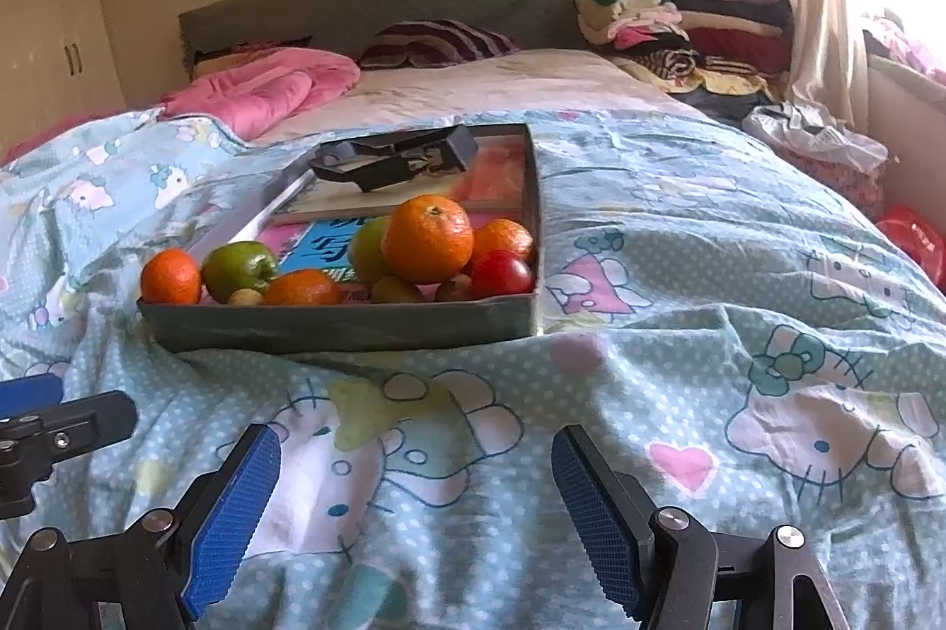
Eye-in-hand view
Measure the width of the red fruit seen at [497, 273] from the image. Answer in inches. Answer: 1 inch
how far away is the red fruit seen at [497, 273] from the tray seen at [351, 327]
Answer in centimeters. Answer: 7 centimeters
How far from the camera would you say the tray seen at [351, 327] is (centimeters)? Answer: 19 centimeters
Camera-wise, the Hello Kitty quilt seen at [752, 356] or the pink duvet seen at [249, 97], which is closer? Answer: the Hello Kitty quilt
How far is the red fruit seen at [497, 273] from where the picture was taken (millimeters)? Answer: 178 millimeters
